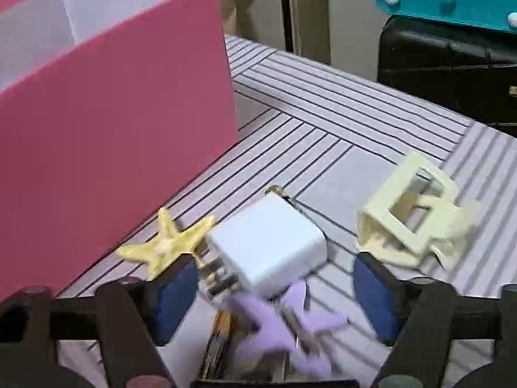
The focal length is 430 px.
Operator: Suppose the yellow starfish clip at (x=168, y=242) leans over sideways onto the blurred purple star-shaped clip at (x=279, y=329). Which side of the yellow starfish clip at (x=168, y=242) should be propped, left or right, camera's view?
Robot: right
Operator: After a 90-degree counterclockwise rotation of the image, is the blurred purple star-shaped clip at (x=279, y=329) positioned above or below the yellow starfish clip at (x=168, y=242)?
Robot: above
